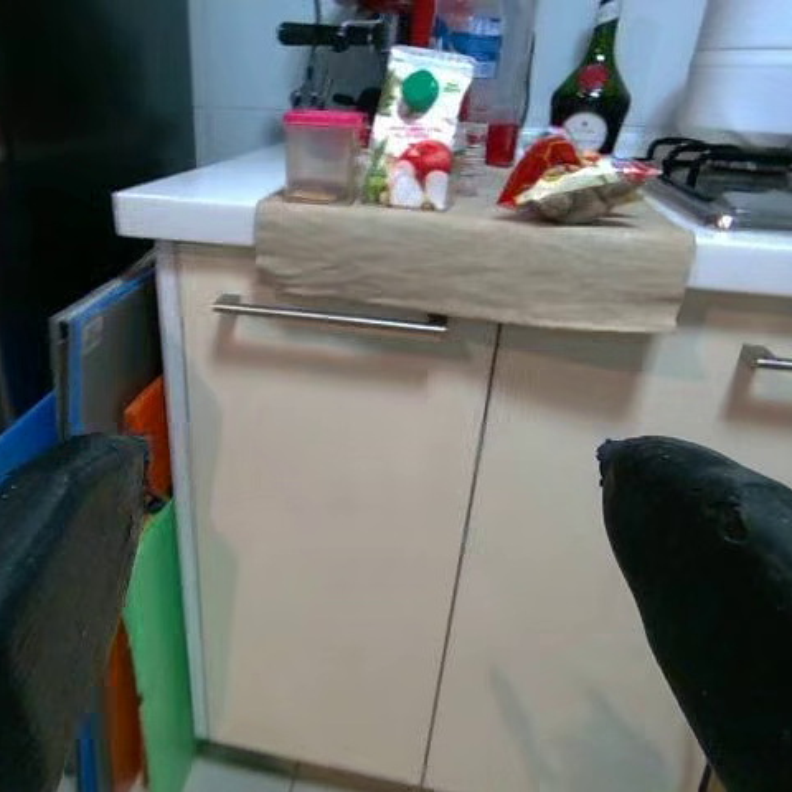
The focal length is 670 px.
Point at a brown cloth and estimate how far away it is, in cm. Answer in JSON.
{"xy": [479, 258], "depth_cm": 52.3}
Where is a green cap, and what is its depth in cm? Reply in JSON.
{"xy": [419, 89], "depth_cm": 51.2}
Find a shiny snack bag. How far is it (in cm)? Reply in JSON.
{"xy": [566, 179], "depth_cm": 48.0}
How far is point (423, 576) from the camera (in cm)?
68.9
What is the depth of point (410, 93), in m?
0.514
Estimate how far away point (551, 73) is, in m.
0.861
